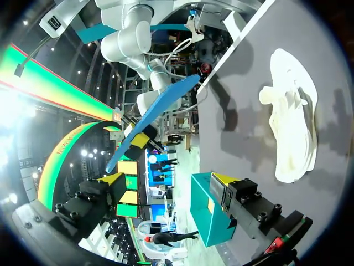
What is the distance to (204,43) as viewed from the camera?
2.099 m

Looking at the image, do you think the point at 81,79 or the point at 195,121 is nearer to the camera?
the point at 195,121

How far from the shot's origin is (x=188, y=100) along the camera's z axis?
2.556 meters

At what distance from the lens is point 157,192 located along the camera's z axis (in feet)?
21.542

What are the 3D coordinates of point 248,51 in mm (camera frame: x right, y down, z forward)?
(281, -303, 292)

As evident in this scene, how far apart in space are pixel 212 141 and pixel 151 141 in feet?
1.718

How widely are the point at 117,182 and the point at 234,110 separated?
0.511 meters

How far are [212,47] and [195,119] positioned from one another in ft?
5.547

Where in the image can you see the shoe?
(290, 116)

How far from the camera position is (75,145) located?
369.9 cm

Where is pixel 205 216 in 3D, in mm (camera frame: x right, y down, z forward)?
(210, 546, 595)

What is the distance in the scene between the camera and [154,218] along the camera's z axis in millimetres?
5455

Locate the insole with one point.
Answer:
(152, 118)

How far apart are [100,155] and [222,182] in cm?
677.1

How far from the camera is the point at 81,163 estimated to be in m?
3.970

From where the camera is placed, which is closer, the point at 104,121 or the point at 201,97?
the point at 201,97

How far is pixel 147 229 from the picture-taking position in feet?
14.588

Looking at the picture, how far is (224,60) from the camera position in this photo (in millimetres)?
485

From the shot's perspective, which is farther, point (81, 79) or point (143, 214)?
point (143, 214)
